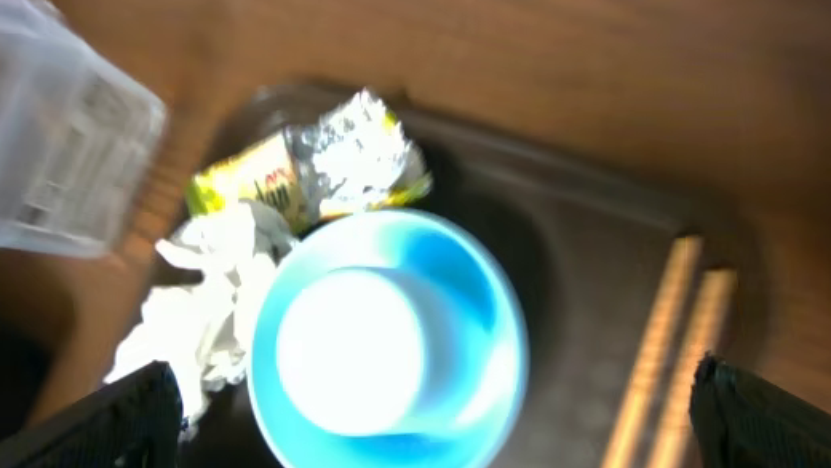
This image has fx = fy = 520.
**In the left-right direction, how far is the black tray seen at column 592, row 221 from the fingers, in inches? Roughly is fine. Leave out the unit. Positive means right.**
3

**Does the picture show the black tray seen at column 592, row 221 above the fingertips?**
Yes.

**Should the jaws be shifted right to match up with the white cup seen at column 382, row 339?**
No.

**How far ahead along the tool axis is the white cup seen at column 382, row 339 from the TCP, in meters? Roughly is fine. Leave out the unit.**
0.07

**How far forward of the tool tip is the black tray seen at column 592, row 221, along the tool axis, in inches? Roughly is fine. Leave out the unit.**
6

